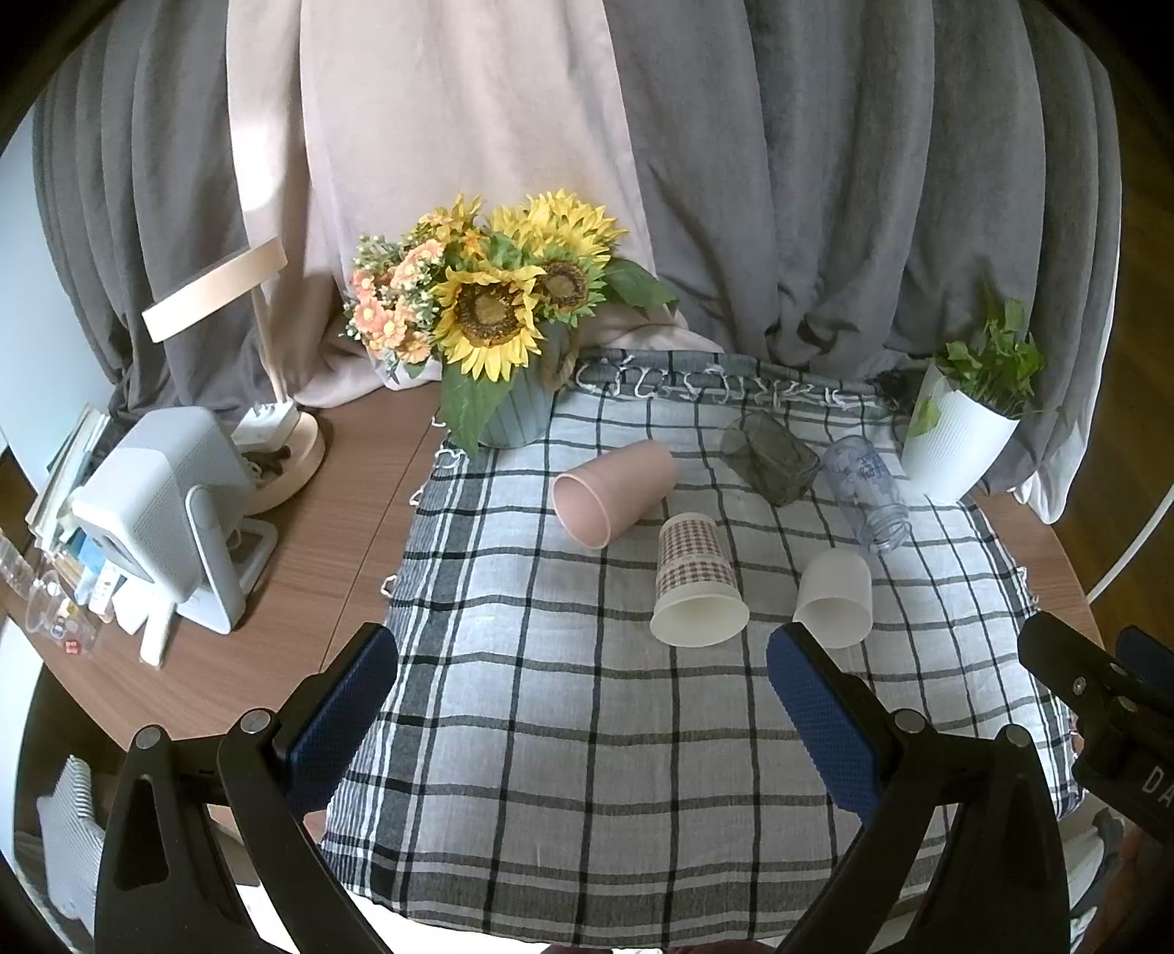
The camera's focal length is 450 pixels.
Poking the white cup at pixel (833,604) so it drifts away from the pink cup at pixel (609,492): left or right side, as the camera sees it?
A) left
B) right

A)

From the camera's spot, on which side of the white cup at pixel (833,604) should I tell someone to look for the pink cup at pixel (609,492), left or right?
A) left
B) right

A)

